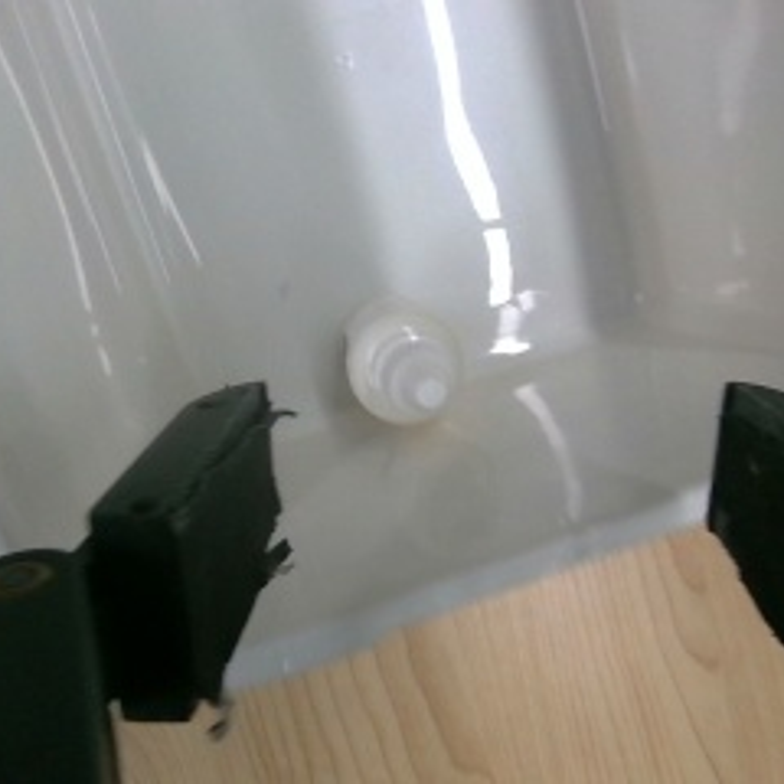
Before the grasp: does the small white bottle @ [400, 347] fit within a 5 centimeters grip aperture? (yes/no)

Yes

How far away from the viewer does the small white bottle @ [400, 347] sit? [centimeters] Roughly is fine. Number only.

23

